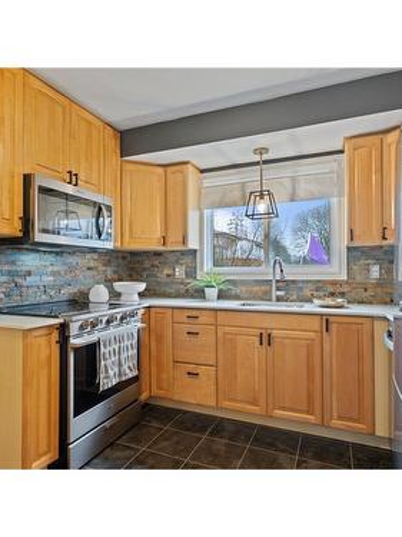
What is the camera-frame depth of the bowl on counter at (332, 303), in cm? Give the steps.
Edges: (313, 302), (347, 303)
Physical span across the line of sight: about 26.7 cm
Span in pixels = sqrt((347 - 313)^2 + (303 - 302)^2) = 34 px
Focal length: about 310 px
Distance from the camera = focal length * physical span / span in pixels = 310 * 26.7 / 34 = 243.4 cm
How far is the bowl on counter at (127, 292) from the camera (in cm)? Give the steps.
Edges: (112, 286), (146, 286)
Physical span across the line of sight: about 30.3 cm
Span in pixels = 146 - 112 = 34 px
Distance from the camera = focal length * physical span / span in pixels = 310 * 30.3 / 34 = 276.3 cm
